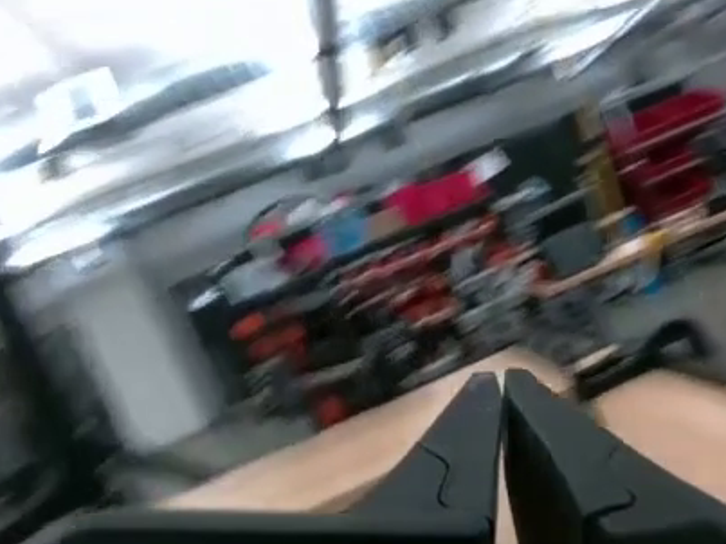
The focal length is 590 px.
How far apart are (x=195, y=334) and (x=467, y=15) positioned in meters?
3.172

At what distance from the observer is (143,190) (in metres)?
4.459

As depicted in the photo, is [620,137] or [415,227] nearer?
[415,227]

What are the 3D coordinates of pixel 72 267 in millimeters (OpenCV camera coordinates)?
(-2148, -27, 4652)

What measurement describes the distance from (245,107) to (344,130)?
738mm

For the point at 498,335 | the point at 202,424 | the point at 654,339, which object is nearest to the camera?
the point at 654,339

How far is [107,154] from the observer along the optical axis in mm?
4353

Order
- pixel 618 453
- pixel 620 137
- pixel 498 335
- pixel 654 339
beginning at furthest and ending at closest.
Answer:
pixel 620 137
pixel 498 335
pixel 654 339
pixel 618 453

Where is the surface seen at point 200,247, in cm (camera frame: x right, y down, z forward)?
(-122.3, -18.2, 467.2)

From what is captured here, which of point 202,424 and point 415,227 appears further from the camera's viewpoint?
point 202,424

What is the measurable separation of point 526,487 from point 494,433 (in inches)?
0.46

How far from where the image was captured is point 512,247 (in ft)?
8.037

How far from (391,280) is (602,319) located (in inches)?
41.02

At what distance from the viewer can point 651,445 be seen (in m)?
0.551

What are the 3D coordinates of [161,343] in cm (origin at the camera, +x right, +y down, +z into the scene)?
(-152.3, 55.2, 465.9)

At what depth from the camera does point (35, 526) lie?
2.870 ft

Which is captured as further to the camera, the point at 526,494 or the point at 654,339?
the point at 654,339

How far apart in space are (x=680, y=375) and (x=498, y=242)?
169.7 cm

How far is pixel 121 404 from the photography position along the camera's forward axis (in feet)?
15.234

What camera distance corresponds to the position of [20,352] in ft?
2.413

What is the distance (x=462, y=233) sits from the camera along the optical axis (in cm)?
232.8

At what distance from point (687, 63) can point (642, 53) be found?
363mm

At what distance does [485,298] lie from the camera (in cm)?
227.5
